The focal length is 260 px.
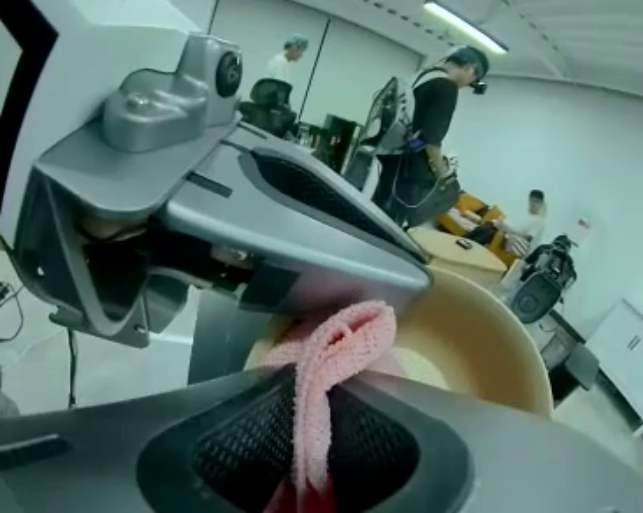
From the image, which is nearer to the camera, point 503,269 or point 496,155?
point 503,269

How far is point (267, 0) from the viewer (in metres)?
2.90

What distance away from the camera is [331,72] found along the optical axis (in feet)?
12.12

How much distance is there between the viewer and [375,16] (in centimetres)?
313.9

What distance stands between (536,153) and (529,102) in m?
0.83

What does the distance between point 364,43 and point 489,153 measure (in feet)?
8.74

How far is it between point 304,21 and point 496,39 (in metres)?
2.75

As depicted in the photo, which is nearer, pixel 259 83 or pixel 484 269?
pixel 259 83

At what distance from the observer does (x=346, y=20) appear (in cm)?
315.5

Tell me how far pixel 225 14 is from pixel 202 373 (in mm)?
4746

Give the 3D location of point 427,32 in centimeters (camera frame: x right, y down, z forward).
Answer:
(179.9, -364.0, 335.0)

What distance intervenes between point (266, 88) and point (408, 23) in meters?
3.60

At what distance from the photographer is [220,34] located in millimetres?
3073

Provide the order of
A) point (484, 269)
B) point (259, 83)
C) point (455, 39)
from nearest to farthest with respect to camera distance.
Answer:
point (259, 83), point (484, 269), point (455, 39)

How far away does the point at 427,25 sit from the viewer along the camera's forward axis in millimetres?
3114

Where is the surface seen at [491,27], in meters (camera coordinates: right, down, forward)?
(2.193, -2.836, 2.331)

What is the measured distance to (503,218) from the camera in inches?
125.84

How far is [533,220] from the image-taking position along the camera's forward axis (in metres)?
2.80

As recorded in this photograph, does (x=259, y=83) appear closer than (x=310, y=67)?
Yes

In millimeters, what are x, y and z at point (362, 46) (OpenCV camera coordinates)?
(697, -3354, 3508)

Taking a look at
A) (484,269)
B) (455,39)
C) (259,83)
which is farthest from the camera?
(455,39)

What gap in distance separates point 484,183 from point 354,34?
3143 mm

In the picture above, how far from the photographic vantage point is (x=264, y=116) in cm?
160.6
